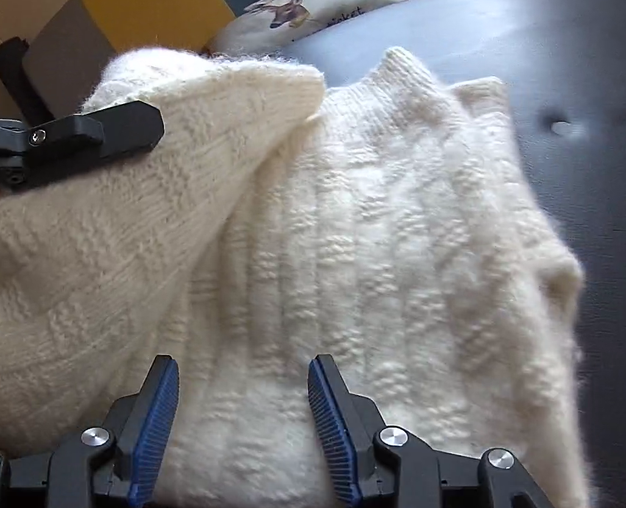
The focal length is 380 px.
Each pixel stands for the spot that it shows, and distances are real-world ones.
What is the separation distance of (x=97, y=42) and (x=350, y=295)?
133.0 cm

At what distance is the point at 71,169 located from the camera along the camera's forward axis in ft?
0.330

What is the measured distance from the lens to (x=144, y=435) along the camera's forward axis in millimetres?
70

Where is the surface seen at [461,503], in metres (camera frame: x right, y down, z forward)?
(0.037, 0.054, 0.066)

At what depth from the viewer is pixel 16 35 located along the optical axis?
3.335 feet

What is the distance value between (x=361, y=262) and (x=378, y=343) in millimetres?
32

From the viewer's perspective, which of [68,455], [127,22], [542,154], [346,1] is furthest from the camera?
[127,22]

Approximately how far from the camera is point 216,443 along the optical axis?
0.105m

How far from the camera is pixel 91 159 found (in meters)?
0.103

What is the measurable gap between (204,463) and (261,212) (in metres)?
0.099

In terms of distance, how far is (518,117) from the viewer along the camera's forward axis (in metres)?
0.170

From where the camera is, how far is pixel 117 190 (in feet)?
0.366

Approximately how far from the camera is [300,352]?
125mm

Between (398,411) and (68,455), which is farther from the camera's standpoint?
(398,411)

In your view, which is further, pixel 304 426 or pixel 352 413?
pixel 304 426

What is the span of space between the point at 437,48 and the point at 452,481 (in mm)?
280

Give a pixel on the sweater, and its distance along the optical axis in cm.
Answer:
[368, 259], 13.9 cm

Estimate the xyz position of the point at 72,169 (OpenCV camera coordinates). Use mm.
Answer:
(-76, -29, 101)
